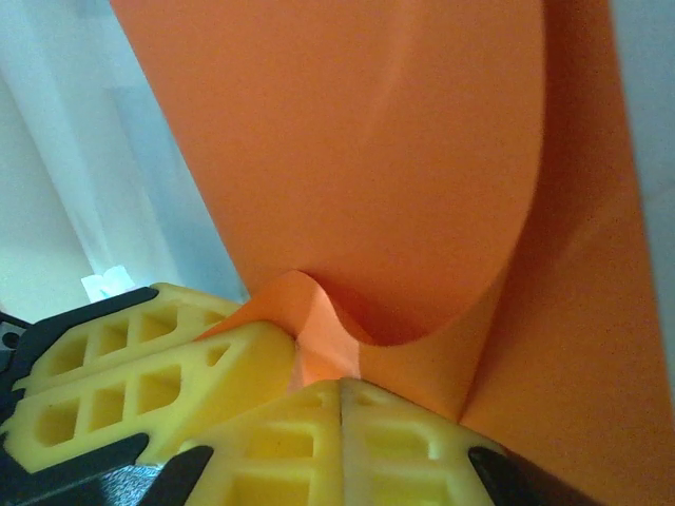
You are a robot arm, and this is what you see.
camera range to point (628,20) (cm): 3.4
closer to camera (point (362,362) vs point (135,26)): point (362,362)
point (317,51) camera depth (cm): 6.5
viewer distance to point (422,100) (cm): 5.3
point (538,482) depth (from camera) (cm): 6.1
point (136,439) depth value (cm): 8.6
